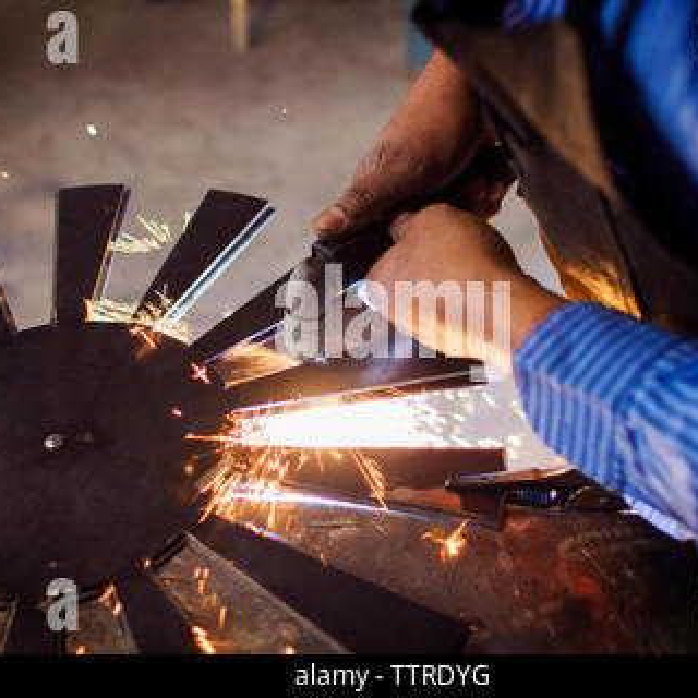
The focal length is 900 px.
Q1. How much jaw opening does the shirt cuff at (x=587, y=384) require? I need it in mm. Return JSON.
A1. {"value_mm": 75}

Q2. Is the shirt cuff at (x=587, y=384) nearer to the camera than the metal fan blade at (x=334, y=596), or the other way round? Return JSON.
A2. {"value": "shirt cuff"}

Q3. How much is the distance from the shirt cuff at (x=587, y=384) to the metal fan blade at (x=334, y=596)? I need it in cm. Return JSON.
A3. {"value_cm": 24.1}

